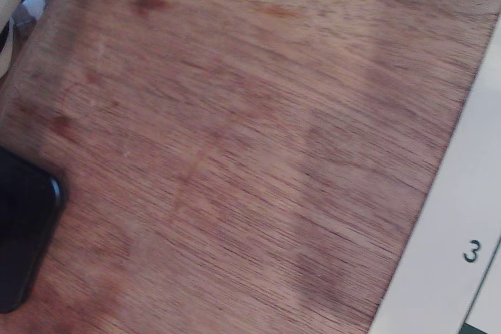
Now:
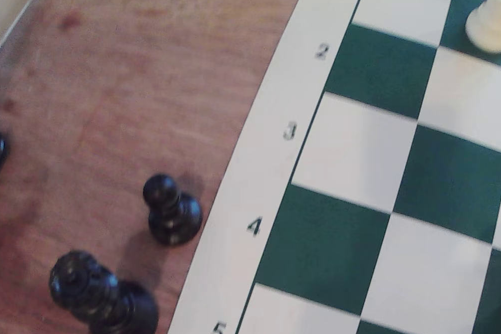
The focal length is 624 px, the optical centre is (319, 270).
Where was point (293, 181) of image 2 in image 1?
[469, 321]
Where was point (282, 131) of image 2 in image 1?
[463, 249]
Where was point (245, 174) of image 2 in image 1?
[406, 302]
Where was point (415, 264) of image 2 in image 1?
out of view
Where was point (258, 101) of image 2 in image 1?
[434, 196]
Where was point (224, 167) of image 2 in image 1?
[380, 286]
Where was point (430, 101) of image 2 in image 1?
out of view
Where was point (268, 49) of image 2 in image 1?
[454, 112]
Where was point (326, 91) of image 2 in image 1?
out of view
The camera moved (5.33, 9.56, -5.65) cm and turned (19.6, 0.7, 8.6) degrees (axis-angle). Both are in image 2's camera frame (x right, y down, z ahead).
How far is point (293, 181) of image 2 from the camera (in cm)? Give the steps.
Same point in image 1: (469, 321)
Lens distortion: small
With the camera's turn undone = (469, 321) rotated by (-19.6, -0.7, -8.6) degrees = (497, 524)
Shift in y = 524 − 181 = 343 px
Pixels from centre = 524 − 270 = 254 px
Depth = (focal length × move down − pixels from centre × move ahead) ÷ shift = (624 × 9.56 − 254 × (-5.65)) ÷ 343 = (5965.44 − (-1435.1)) ÷ 343 = 7400.54 ÷ 343 = 21.6 cm
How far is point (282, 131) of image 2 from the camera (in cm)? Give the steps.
Same point in image 1: (463, 249)
Lens distortion: small
With the camera's turn undone = (463, 249) rotated by (-19.6, -0.7, -8.6) degrees = (472, 445)
Shift in y = 445 − 131 = 314 px
Pixels from centre = 445 − 270 = 175 px
Depth = (focal length × move down − pixels from centre × move ahead) ÷ shift = (624 × 9.56 − 175 × (-5.65)) ÷ 314 = (5965.44 − (-988.75)) ÷ 314 = 6954.19 ÷ 314 = 22.1 cm
